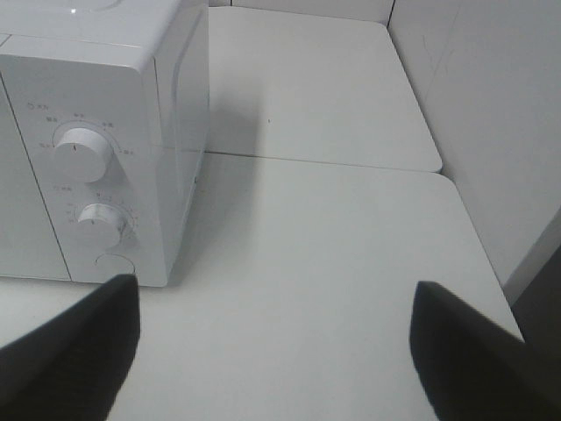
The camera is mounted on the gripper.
In the end effector's own frame, reaching the microwave located at (x=103, y=83) takes a move of 0.112 meters to the left, 0.037 meters up and 0.198 meters forward.
Looking down the gripper's axis, the fingertips are behind the round button located at (x=82, y=155) by 0.198 meters.
To center on the round button located at (x=82, y=155), the arm must translate left.
